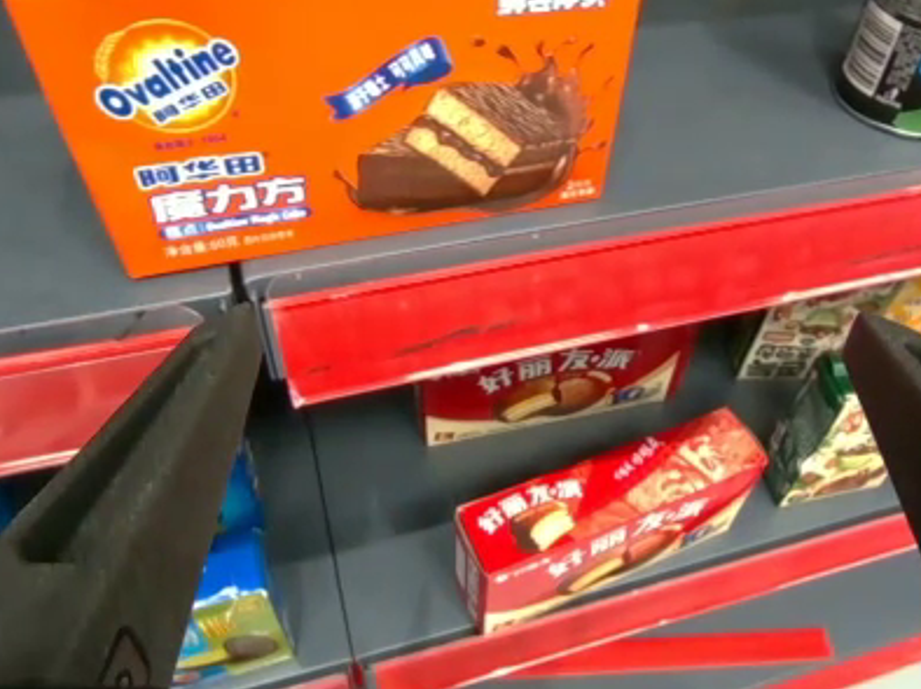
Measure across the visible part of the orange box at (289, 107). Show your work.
Physical size: about 18.0 cm
Endpoints: (50, 107), (618, 107)
Size in the image = 618 - 50 = 568 px
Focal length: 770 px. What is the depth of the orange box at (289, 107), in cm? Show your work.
Distance from the camera = focal length * physical size / size in the image = 770 * 18.0 / 568 = 24.4 cm
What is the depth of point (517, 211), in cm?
29.8
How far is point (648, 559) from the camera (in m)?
0.633
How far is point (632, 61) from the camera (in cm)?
37.2
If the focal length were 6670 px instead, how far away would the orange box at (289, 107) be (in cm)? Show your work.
Distance from the camera = focal length * physical size / size in the image = 6670 * 18.0 / 568 = 211.4 cm
